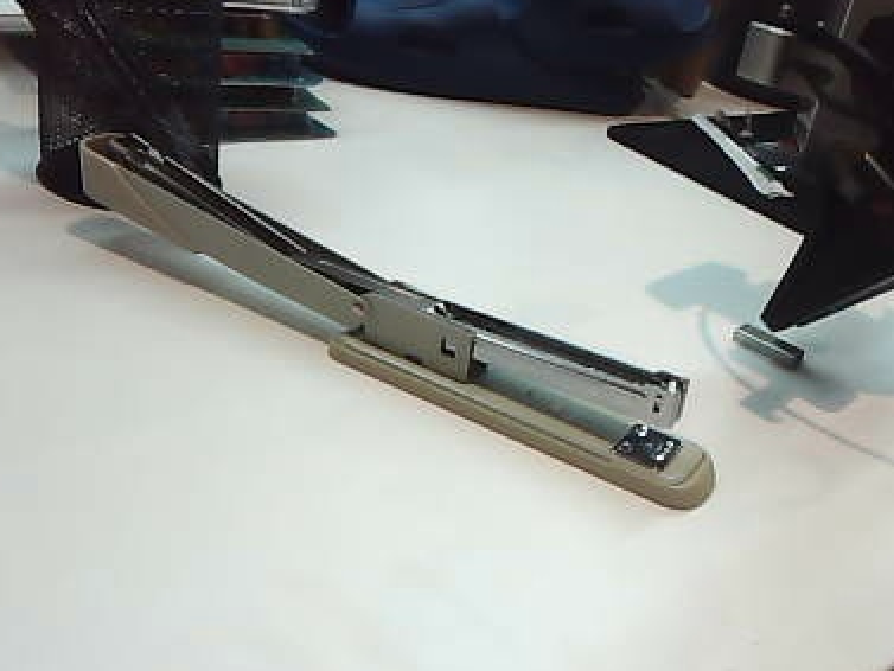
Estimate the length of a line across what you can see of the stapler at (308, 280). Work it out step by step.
Physical size ≈ 29.0 cm
Opposite edges: (83, 181), (710, 457)
Apparent size = √((710 − 83)² + (457 − 181)²) = 685 px
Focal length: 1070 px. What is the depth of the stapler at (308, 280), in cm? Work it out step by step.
Distance from the camera = focal length × physical size / apparent size = 1070 × 29.0 / 685 = 45.3 cm
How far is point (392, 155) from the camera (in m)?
0.644
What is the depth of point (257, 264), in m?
0.441
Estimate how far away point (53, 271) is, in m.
0.443
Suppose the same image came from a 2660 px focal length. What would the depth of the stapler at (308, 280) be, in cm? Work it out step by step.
Distance from the camera = focal length × physical size / apparent size = 2660 × 29.0 / 685 = 112.6 cm
